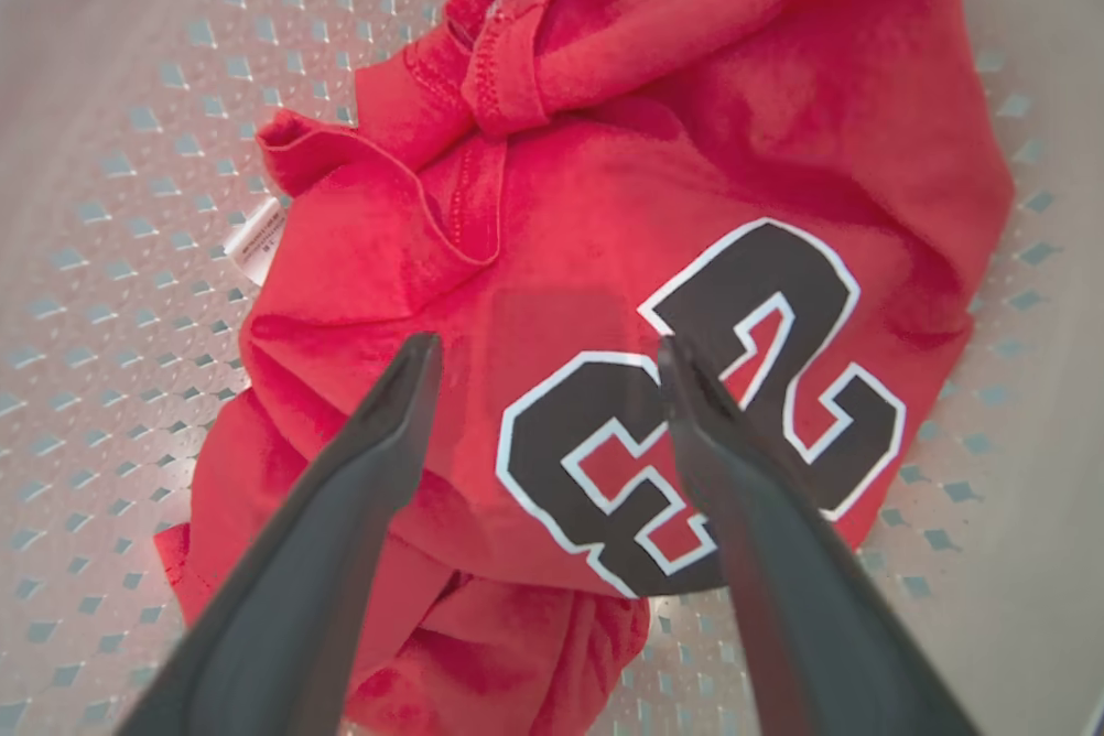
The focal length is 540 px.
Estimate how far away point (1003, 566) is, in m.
0.111
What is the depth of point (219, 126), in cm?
14.6
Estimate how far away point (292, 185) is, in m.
0.171
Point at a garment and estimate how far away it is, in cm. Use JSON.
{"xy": [689, 159], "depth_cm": 15.0}
